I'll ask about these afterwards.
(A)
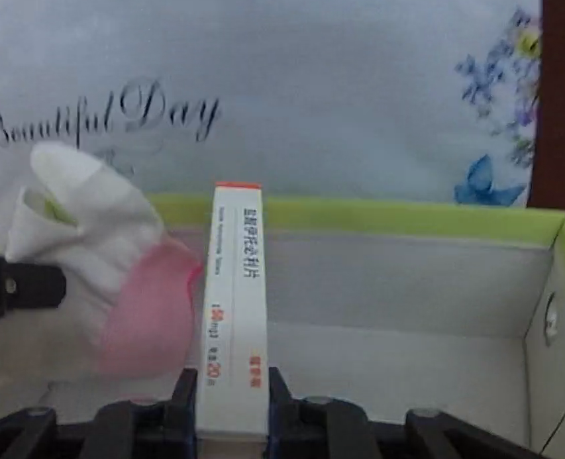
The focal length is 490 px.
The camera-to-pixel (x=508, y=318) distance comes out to 237mm.
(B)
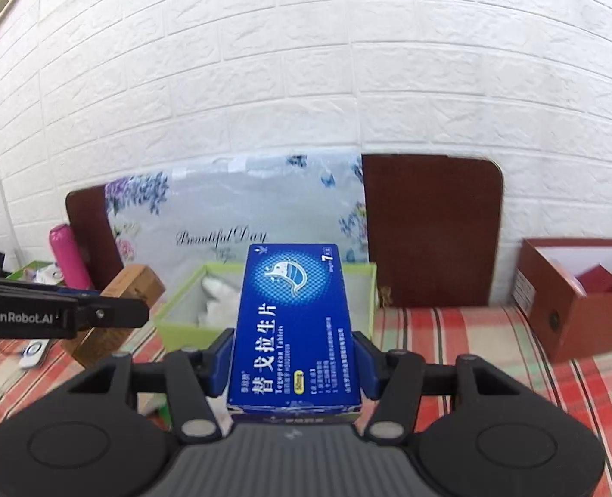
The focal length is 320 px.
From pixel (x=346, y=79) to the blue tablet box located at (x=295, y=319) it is 391mm.
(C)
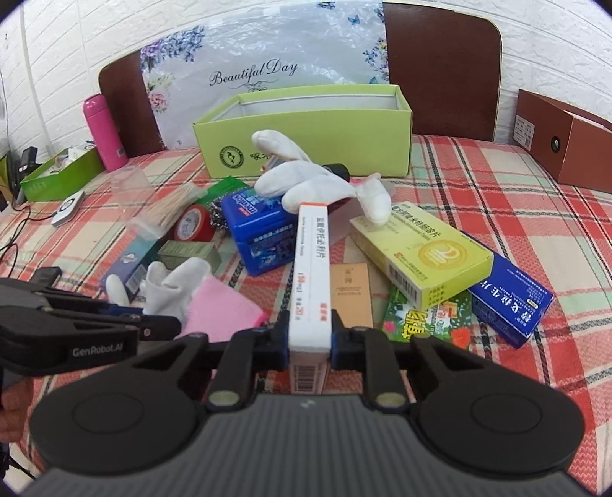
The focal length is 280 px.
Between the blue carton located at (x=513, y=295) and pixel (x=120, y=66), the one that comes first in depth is the blue carton located at (x=513, y=295).
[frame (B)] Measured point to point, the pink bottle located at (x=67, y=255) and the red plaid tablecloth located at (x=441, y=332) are 731mm apart.
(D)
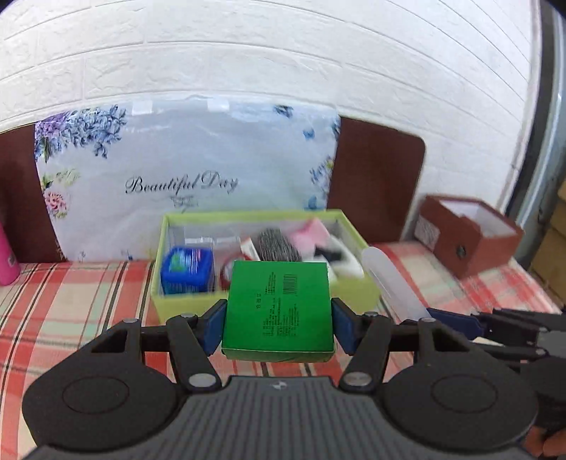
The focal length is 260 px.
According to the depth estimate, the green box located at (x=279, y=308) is 135mm from the camera.
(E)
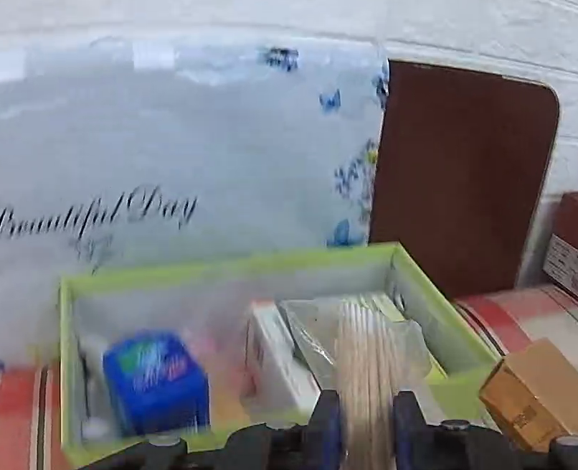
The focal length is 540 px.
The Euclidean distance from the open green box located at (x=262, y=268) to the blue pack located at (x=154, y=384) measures 147mm.
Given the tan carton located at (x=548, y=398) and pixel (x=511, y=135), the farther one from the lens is pixel (x=511, y=135).
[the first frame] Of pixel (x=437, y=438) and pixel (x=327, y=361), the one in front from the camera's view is pixel (x=437, y=438).
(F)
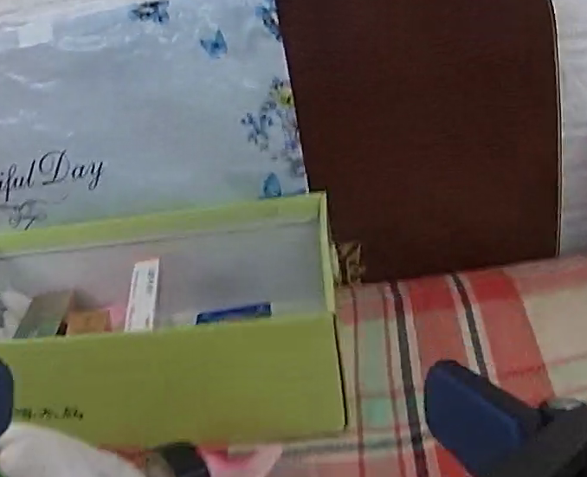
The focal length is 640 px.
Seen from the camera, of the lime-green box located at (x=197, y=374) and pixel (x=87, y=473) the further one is the lime-green box located at (x=197, y=374).
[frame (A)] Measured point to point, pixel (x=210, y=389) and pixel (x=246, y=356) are 13mm apart.
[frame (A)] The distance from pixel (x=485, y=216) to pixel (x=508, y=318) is 65mm.
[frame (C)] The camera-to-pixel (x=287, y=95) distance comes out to 430mm.
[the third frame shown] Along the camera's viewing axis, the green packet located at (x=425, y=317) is 175mm out.
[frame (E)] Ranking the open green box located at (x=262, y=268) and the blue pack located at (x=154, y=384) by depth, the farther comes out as the open green box.
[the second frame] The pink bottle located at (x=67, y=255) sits 552mm from the camera.
